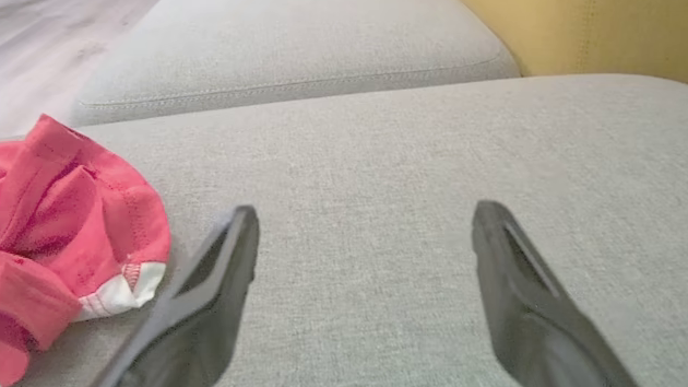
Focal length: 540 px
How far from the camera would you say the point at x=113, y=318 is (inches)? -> 9.5 in
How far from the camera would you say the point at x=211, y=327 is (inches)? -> 3.3 in
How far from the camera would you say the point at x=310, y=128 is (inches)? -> 15.7 in
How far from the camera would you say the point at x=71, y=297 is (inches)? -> 8.7 in
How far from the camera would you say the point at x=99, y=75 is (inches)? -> 26.2 in
